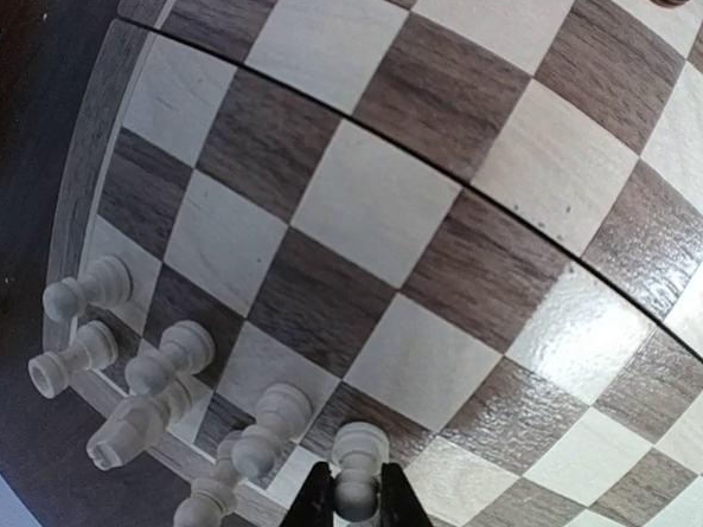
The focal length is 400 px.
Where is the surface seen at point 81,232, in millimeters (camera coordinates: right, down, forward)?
(-91, -11, 113)

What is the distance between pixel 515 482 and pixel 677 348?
2.38 inches

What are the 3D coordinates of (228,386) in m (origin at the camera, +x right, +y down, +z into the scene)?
(-0.037, 0.037, 0.113)

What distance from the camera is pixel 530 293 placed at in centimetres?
8.6

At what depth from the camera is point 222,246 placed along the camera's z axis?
0.10m

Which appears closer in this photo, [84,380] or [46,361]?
[46,361]

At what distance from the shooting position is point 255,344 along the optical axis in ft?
0.35

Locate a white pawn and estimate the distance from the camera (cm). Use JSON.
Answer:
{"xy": [358, 457], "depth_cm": 9.2}

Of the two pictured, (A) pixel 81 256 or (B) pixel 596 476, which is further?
(A) pixel 81 256

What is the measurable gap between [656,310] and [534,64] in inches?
2.60

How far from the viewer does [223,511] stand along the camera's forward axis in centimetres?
9.2

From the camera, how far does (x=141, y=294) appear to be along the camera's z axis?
0.369 ft

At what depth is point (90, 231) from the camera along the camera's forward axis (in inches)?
4.41

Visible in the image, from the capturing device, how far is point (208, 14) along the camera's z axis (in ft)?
0.28

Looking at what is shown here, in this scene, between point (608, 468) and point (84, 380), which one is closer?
point (608, 468)

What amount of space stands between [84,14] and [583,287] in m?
0.20

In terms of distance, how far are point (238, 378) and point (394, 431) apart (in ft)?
0.16

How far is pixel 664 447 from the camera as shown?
3.37 inches
